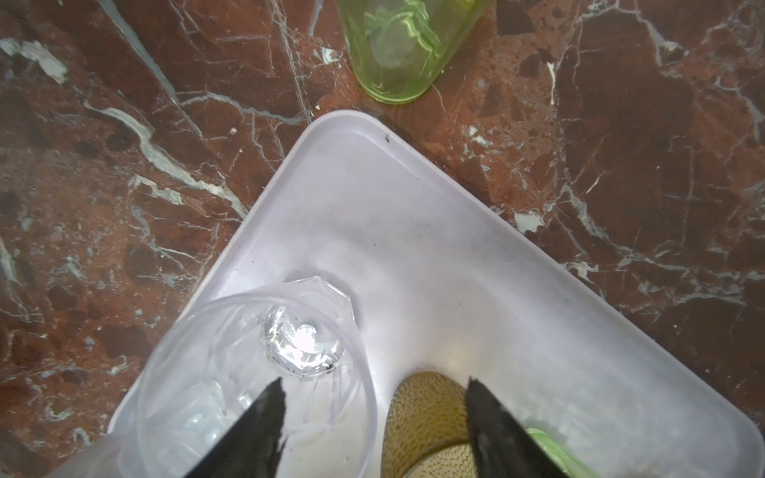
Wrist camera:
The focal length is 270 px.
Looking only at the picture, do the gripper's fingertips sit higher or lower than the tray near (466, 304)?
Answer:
lower
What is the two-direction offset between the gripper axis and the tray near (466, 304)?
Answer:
6.3 centimeters right, 3.2 centimeters down
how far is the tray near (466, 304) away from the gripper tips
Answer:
about 11.2 centimeters
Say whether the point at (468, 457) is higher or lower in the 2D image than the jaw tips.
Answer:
lower
